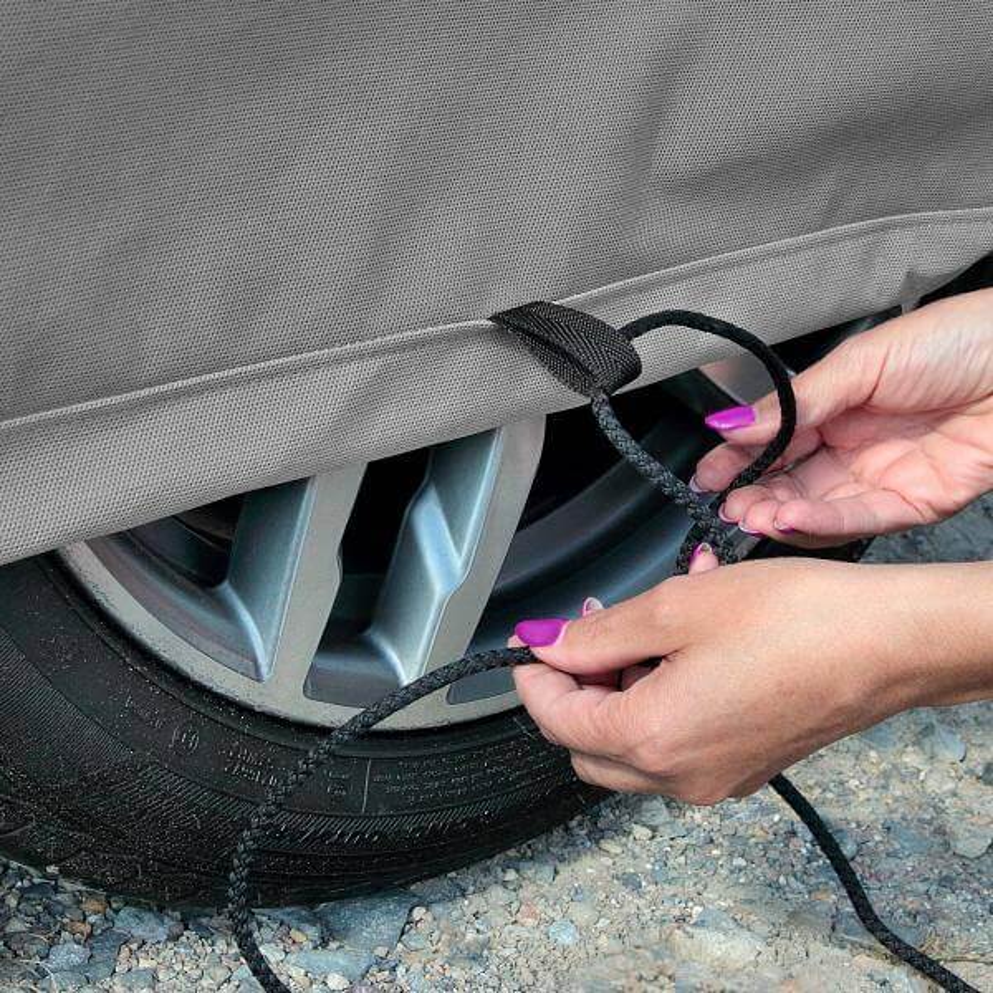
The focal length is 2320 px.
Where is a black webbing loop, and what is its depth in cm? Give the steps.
Pixel: (575, 346)
Endpoints: (502, 311), (636, 378)
Apparent span = sqrt((636 - 502)**2 + (378 - 311)**2) = 150 px
Physical span ~ 6.4 cm
Distance = focal length * physical span / apparent span = 2320 * 6.4 / 150 = 99.0 cm
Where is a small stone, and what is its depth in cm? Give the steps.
Pixel: (368, 919)
Endpoints: (323, 927), (419, 902)
Apparent span = sqrt((419 - 323)**2 + (927 - 902)**2) = 99 px
Physical span ~ 5.0 cm
Distance = focal length * physical span / apparent span = 2320 * 5.0 / 99 = 117.2 cm
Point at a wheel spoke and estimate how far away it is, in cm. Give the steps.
Pixel: (455, 546)
Endpoints: (399, 676), (512, 424)
Apparent span = sqrt((512 - 399)**2 + (676 - 424)**2) = 276 px
Physical span ~ 13.0 cm
Distance = focal length * physical span / apparent span = 2320 * 13.0 / 276 = 109.3 cm
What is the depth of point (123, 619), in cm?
101.4
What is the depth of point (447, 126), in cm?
93.2
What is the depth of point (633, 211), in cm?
100.5
